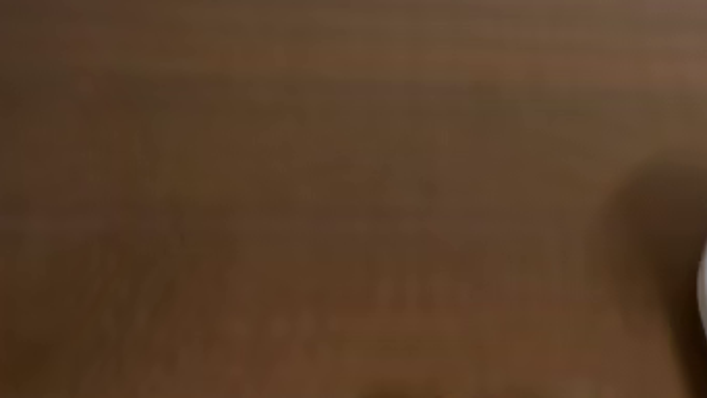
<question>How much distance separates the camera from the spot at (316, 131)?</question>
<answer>Approx. 42.5cm.</answer>
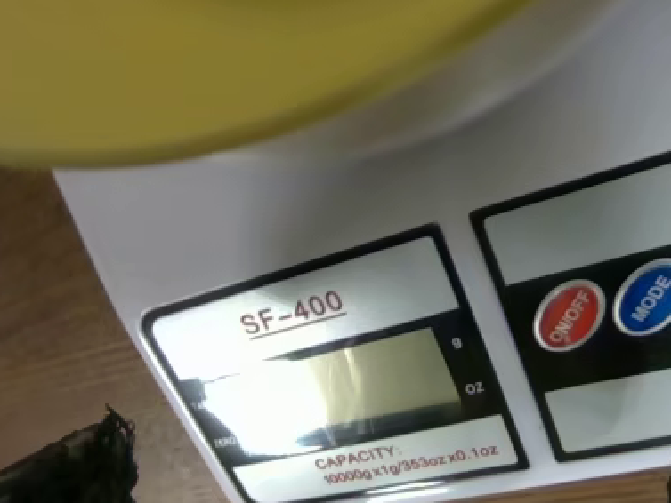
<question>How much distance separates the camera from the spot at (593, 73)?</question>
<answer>Approx. 8.4cm.</answer>
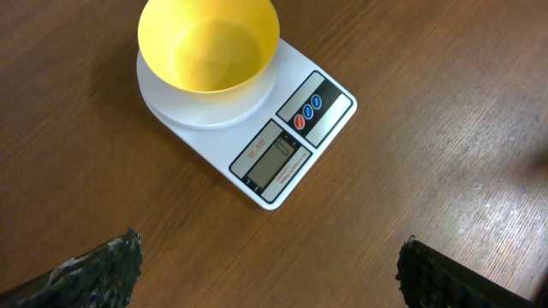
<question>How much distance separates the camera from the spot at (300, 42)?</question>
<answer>Approx. 33.1cm.</answer>
